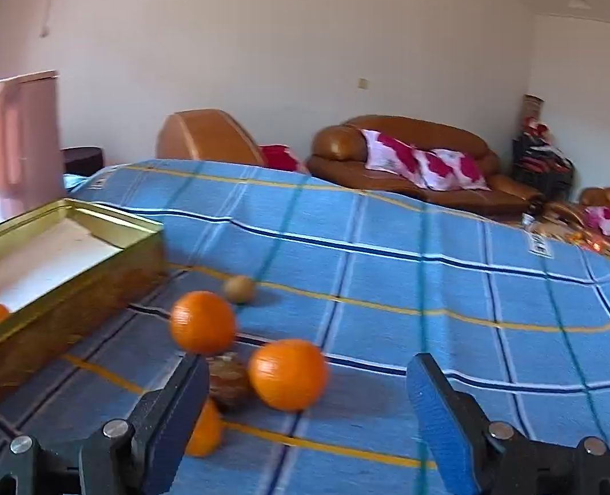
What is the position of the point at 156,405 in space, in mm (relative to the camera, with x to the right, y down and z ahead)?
(-38, 39, 77)

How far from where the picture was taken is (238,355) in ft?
0.785

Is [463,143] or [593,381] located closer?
[593,381]

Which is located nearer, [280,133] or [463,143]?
[280,133]

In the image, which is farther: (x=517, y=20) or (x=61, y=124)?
(x=517, y=20)

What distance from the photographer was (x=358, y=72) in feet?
8.807

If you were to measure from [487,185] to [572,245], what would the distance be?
285.9 centimetres

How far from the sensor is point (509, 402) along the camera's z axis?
20.7 cm

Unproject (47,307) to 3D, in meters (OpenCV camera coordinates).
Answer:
(-0.177, 0.039, 0.191)

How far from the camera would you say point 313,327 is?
10.94 inches

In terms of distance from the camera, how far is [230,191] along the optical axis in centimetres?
43.9

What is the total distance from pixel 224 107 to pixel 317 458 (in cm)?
259.6

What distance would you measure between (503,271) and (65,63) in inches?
106.07

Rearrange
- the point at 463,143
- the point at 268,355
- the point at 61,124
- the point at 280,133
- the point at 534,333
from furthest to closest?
the point at 463,143
the point at 280,133
the point at 61,124
the point at 534,333
the point at 268,355

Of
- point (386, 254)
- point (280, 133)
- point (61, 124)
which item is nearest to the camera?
point (386, 254)

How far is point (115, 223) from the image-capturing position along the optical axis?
34.3cm

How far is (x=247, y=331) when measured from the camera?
0.873ft

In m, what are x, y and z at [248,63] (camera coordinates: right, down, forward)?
(-0.413, -1.375, 2.331)

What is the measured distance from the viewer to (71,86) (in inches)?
73.18

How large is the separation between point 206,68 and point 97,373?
8.261 feet

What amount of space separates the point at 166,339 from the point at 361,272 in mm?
196

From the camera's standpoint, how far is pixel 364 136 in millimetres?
2537

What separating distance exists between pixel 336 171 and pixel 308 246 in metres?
2.101
